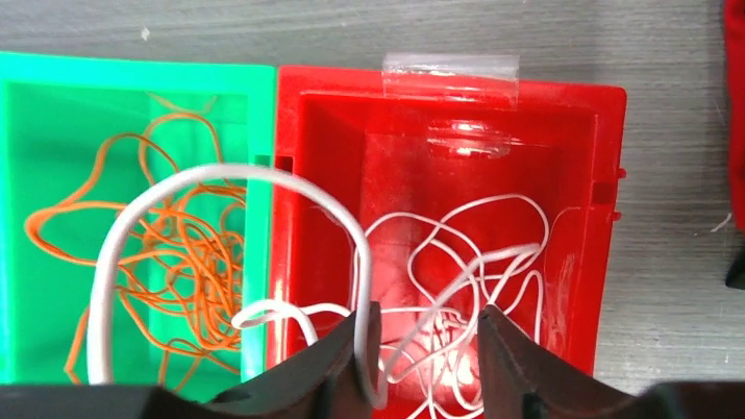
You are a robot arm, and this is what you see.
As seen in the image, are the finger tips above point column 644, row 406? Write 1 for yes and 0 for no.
1
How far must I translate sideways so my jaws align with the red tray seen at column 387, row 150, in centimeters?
left: 2.1 cm
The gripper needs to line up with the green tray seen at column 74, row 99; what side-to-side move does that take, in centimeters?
left: 14.8 cm
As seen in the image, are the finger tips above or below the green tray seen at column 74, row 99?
below
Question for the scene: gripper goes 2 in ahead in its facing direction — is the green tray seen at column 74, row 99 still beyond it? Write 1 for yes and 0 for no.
1
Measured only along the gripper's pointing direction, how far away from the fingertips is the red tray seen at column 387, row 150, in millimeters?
approximately 108 mm
